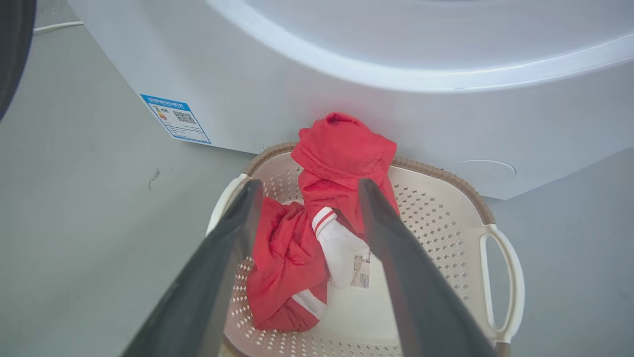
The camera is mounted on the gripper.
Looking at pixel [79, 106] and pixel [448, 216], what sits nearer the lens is pixel [448, 216].
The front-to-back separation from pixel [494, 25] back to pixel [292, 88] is 7.8 cm.
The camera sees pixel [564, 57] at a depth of 19.5 cm.
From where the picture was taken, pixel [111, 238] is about 38.6 cm away.
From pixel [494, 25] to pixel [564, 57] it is 6.9 cm.
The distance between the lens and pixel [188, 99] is 32.7 cm.
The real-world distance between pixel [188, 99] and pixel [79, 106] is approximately 35.5 cm.
